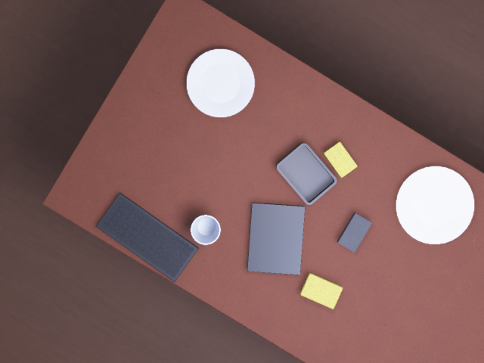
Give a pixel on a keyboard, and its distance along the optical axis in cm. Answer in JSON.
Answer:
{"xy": [147, 237], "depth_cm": 333.2}

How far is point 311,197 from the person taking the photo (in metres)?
3.338

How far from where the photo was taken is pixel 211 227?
10.962ft

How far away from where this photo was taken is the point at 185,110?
10.909 ft

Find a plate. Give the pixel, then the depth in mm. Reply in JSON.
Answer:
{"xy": [435, 205], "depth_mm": 3339}

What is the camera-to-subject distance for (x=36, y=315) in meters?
4.017

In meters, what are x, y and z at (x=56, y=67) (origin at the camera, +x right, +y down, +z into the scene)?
(-0.687, -0.421, 3.967)

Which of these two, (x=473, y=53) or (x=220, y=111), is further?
(x=473, y=53)

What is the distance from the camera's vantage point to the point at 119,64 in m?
3.967

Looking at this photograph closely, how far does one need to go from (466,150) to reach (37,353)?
177.2 cm

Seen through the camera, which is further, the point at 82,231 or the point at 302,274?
the point at 82,231

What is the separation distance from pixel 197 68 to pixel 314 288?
0.769 metres

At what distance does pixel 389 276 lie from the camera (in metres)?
3.355

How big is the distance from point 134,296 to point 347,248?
1037 millimetres

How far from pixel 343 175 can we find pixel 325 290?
35.8cm

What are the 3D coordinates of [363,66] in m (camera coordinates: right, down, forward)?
(0.449, -0.427, 3.968)

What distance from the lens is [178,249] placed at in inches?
131.17

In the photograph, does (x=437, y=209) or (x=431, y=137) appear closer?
(x=437, y=209)

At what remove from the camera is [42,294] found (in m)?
4.013
